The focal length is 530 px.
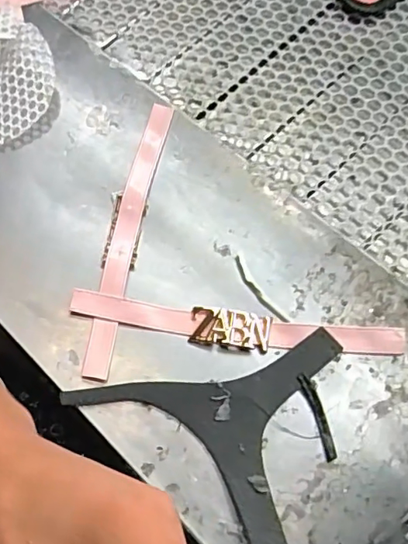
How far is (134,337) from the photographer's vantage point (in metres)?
0.417

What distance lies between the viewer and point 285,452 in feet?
1.284

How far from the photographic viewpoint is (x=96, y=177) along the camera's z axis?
1.554 ft

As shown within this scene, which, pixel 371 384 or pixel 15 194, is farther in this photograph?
pixel 15 194

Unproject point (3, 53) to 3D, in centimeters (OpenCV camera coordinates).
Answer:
(-19.5, -20.9, 50.6)

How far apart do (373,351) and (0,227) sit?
31.7 centimetres

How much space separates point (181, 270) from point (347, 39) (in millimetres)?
308

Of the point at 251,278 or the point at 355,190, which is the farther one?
the point at 355,190

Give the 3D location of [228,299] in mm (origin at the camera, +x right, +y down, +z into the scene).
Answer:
(17, 23, 434)

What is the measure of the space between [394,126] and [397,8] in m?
0.140

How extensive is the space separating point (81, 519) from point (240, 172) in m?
0.348

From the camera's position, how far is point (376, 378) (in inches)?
16.55

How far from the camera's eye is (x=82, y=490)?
0.193 meters

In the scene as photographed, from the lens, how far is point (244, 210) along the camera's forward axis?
46.5 cm

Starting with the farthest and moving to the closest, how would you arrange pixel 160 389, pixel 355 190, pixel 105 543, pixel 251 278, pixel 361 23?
1. pixel 361 23
2. pixel 355 190
3. pixel 251 278
4. pixel 160 389
5. pixel 105 543

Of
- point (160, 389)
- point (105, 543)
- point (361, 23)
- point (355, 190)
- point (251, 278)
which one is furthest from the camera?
point (361, 23)

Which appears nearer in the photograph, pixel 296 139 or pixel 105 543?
pixel 105 543

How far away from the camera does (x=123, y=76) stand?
50.4 centimetres

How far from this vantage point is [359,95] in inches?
21.97

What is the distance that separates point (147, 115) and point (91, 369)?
23.7 cm

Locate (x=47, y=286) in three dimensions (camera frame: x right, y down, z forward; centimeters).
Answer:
(-13.0, 1.3, 42.6)

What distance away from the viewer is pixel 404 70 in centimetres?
57.2

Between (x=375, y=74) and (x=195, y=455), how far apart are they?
40.4cm
